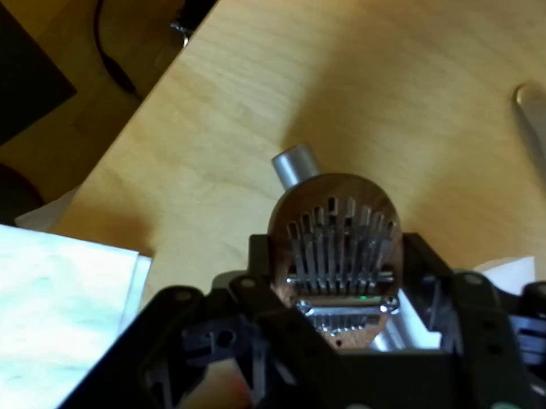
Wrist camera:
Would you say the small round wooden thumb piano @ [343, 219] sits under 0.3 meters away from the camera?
yes
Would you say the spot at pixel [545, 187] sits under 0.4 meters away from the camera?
yes
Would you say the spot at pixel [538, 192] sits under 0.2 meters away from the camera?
no
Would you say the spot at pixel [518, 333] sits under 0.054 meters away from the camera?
no
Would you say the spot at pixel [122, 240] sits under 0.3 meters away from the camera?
yes
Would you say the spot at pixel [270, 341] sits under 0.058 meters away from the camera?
no
